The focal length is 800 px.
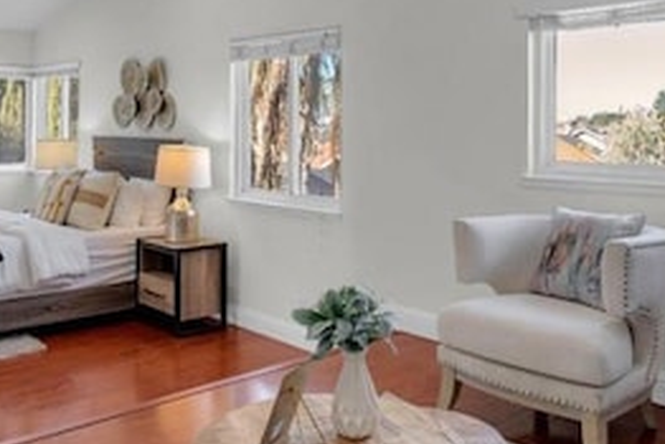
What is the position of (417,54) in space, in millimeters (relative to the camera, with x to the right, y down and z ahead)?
(449, -893, 4156)

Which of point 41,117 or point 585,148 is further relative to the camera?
point 41,117

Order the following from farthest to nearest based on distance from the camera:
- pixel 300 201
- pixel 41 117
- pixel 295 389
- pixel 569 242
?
1. pixel 41 117
2. pixel 300 201
3. pixel 569 242
4. pixel 295 389

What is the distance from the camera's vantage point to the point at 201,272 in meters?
5.06

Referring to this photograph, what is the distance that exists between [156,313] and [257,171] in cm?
114

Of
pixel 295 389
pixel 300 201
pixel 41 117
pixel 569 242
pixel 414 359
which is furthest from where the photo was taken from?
pixel 41 117

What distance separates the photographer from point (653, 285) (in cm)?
303

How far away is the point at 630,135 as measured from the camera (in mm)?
3622

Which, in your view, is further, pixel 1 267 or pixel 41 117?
pixel 41 117

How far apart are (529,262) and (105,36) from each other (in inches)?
169

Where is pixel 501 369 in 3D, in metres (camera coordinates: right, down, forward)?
(0.63, 0.54, 3.10)

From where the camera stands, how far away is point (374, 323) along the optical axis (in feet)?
6.63

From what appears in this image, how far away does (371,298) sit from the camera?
206 cm

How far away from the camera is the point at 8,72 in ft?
24.3

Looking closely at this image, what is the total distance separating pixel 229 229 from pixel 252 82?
0.97 meters

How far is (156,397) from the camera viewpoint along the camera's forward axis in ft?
13.0

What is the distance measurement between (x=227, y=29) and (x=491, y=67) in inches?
78.1

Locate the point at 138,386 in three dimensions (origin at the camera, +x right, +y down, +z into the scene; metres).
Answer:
(-0.97, 0.80, 4.10)

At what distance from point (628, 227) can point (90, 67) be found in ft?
15.8

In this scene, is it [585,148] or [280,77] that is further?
[280,77]

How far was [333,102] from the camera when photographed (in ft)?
15.4

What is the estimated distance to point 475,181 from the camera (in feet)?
13.2

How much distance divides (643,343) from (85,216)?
3.98 m
